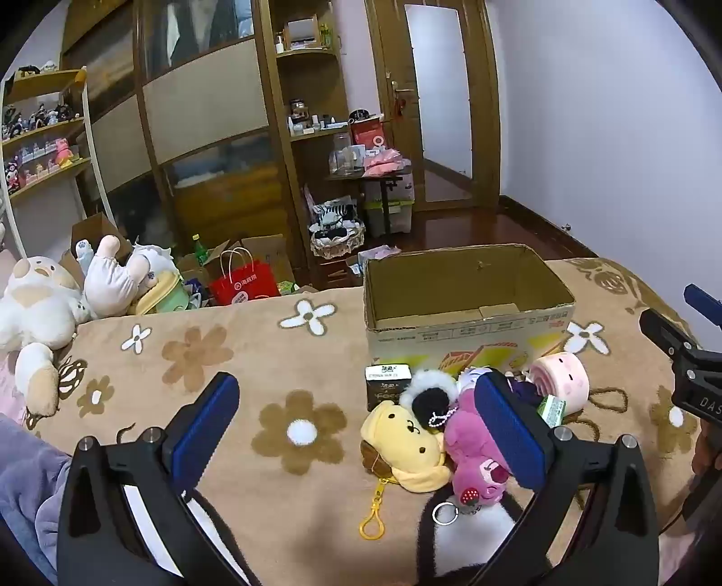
Would you say pixel (185, 239) is behind the open cardboard box at (469, 289), depth-wise, from the camera's view? (Y/N)

Y

Depth difference? pixel (445, 156) vs. the yellow dog plush at (406, 444). Answer in cm.

158.5

Camera-to-flower-patterned blanket at (217, 361) range in cm?

39.9

